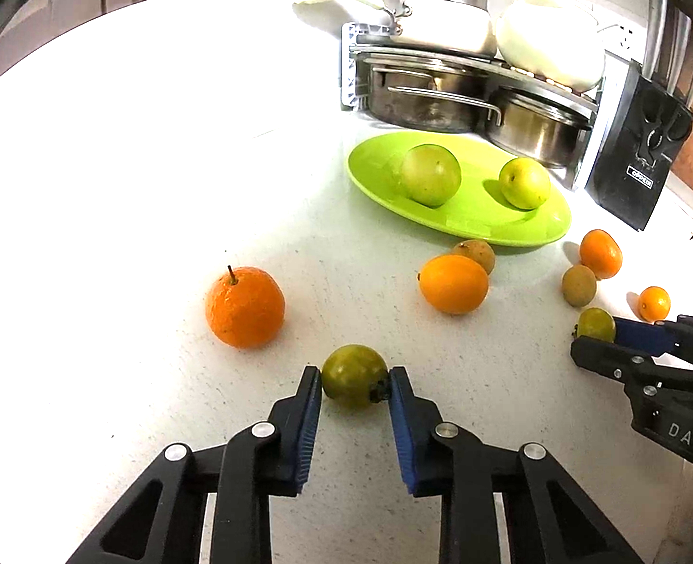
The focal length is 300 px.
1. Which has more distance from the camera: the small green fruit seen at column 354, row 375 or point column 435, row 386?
I'd go with point column 435, row 386.
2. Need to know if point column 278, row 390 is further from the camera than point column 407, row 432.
Yes
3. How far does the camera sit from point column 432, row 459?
I'd estimate 66 millimetres.
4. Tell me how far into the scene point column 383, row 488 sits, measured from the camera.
It's roughly 99 millimetres from the lens.
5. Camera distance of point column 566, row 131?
Estimated at 288 millimetres.
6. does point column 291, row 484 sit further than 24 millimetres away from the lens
Yes
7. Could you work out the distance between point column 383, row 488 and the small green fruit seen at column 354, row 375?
Looks like 51 millimetres.
